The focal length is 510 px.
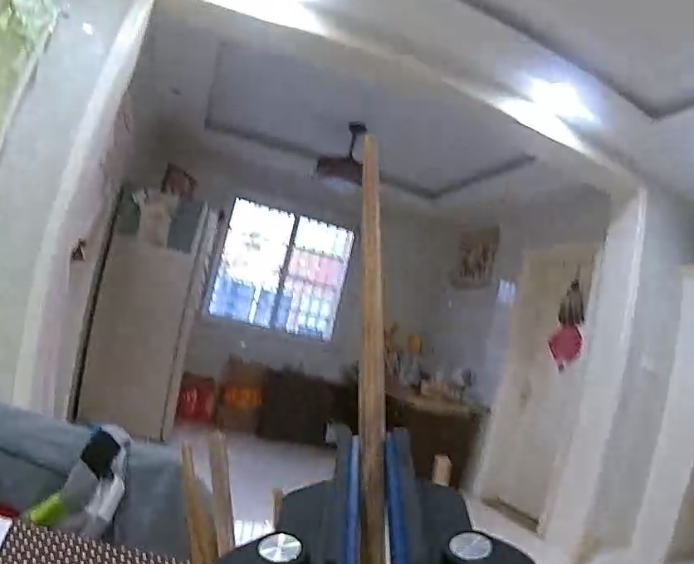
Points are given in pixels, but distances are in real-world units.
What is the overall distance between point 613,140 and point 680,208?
2.768ft

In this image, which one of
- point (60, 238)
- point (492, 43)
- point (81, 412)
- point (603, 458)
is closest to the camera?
point (60, 238)

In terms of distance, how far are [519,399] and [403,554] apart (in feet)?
13.059

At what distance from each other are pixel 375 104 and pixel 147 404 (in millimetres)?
2688

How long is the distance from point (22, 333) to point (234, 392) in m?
2.837

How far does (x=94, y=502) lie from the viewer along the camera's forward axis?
1.759 feet

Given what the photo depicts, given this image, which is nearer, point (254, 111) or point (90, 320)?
point (90, 320)

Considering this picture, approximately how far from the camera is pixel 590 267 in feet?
11.134

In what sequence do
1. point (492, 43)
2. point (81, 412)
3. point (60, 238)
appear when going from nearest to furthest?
1. point (60, 238)
2. point (492, 43)
3. point (81, 412)

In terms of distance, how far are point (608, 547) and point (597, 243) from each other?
2115mm

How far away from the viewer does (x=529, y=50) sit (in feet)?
7.398

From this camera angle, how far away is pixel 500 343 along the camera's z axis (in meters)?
4.077

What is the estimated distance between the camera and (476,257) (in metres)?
4.763

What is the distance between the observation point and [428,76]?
8.194 feet

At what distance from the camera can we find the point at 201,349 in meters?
4.669

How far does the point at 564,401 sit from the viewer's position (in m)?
3.308

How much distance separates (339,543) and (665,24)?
8.352 ft

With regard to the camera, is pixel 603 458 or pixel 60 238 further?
pixel 603 458

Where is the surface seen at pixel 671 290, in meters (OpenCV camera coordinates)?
(2.174, 0.022, 2.944)

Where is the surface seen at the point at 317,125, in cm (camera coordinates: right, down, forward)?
(-24.7, -129.2, 406.9)

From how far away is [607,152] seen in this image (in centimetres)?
284.9

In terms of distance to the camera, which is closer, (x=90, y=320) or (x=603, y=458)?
(x=603, y=458)

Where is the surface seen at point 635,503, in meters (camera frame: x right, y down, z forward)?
(1.904, 1.439, 2.752)
